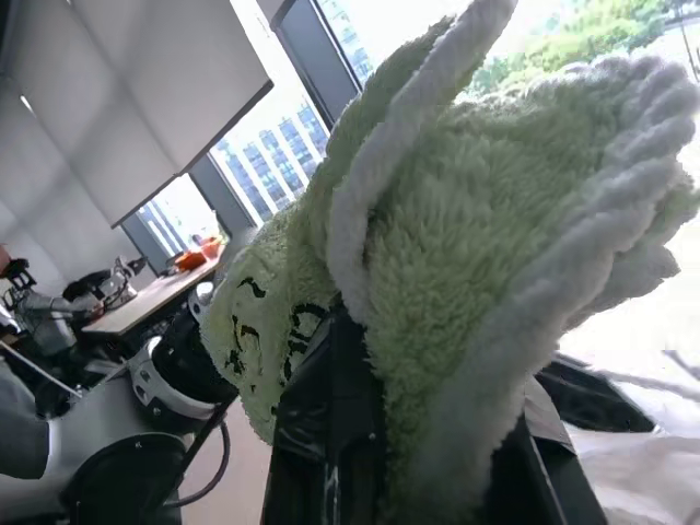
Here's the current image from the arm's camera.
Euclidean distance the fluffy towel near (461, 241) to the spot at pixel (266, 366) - 73 millimeters
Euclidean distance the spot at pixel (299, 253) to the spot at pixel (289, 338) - 23 millimeters
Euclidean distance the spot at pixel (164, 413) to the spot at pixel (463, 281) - 267 millimeters
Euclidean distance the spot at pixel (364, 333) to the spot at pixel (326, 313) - 22 millimeters
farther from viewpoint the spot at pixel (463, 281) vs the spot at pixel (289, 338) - the spot at pixel (289, 338)
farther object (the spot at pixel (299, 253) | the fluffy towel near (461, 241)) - the spot at pixel (299, 253)
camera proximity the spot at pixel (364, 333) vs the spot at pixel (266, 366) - the spot at pixel (364, 333)
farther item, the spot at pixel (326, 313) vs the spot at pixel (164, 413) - the spot at pixel (164, 413)
